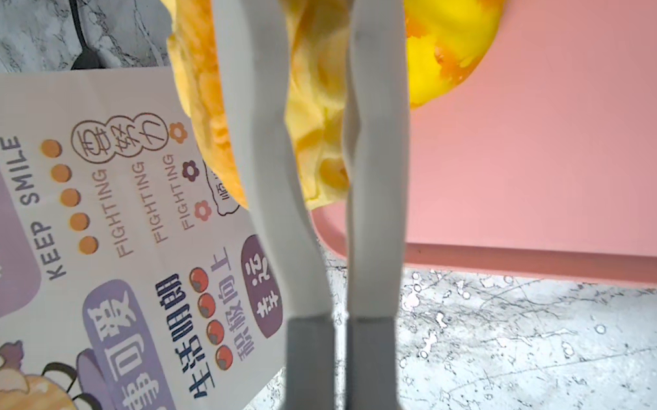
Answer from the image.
camera depth of the spot at (577, 192)	22.7 cm.
depth at the spot at (8, 127)	19.9 cm.
direct distance the spot at (8, 127)–the spot at (577, 192)	27.6 cm.
measured depth of the spot at (483, 299)	27.2 cm.
Distance (the spot at (97, 370), the spot at (155, 115))	13.5 cm.
